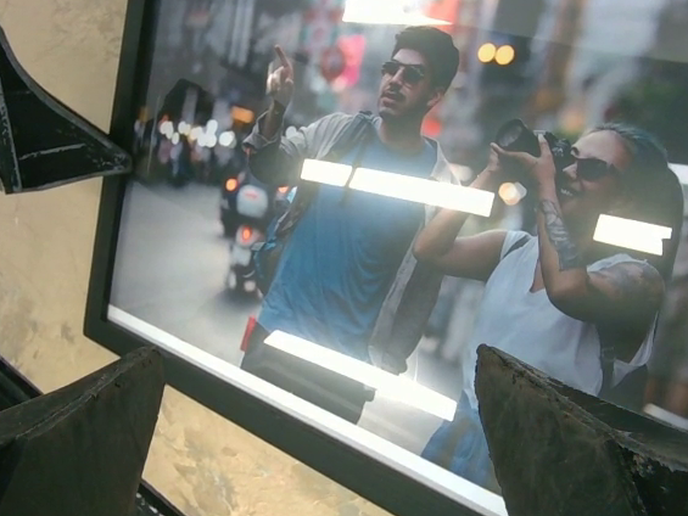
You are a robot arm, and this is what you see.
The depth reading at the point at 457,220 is 26 centimetres.
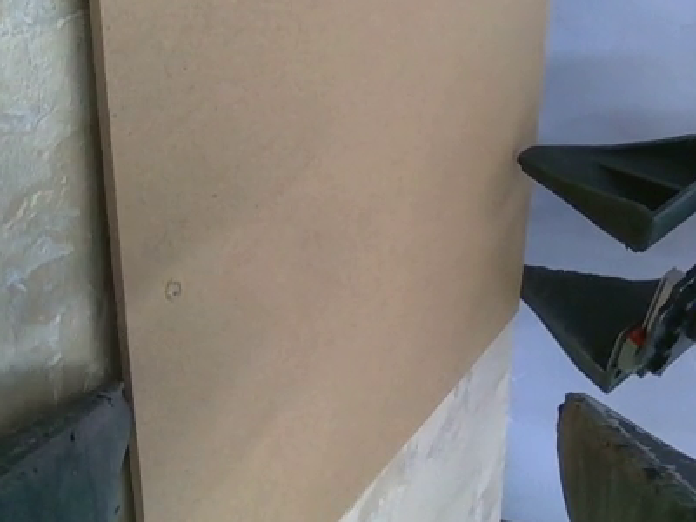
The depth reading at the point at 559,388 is 52 centimetres.
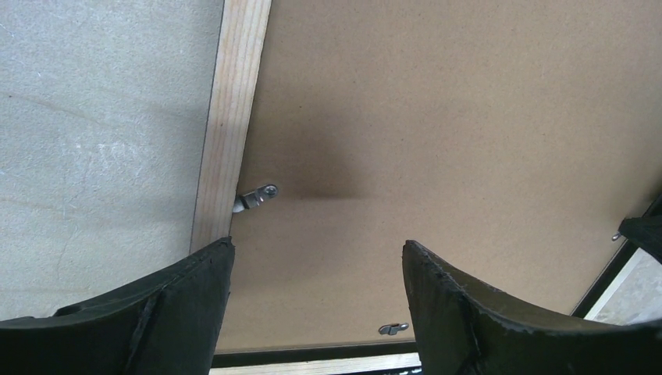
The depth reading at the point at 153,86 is 13 centimetres.
